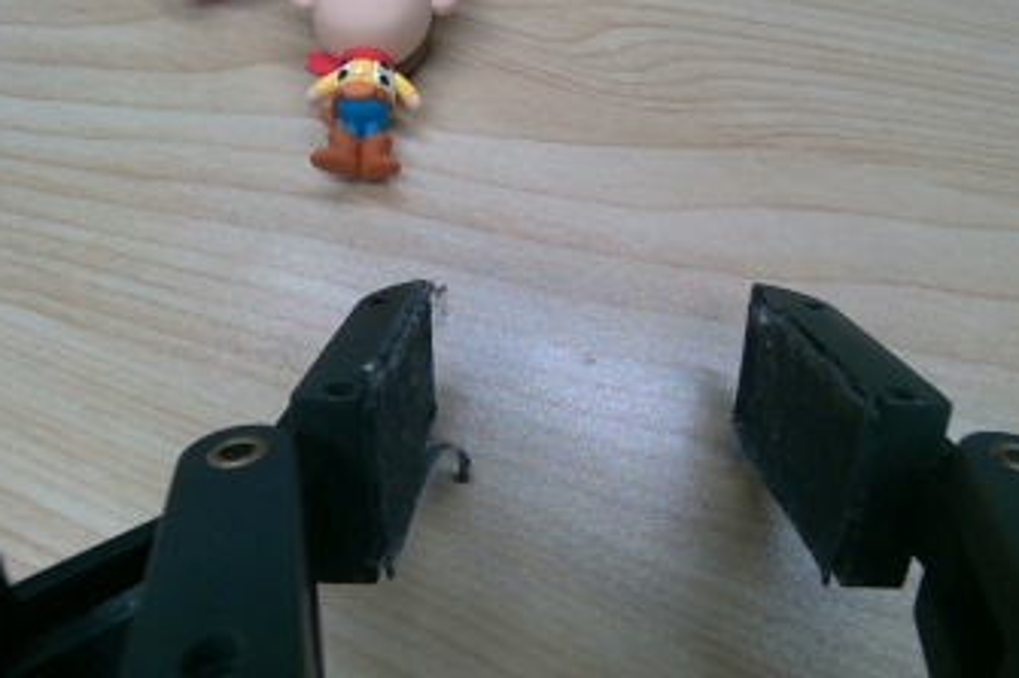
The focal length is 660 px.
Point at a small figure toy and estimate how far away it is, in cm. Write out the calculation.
Location: (363, 86)
Edge pixels: (339, 176), (378, 54)
Apparent size = √((378 − 339)² + (176 − 54)²) = 128 px
Physical size ≈ 2.6 cm
Depth = focal length × physical size / apparent size = 660 × 2.6 / 128 = 13.4 cm
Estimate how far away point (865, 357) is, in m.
0.074
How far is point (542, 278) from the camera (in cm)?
12.3
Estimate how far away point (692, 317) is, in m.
0.119
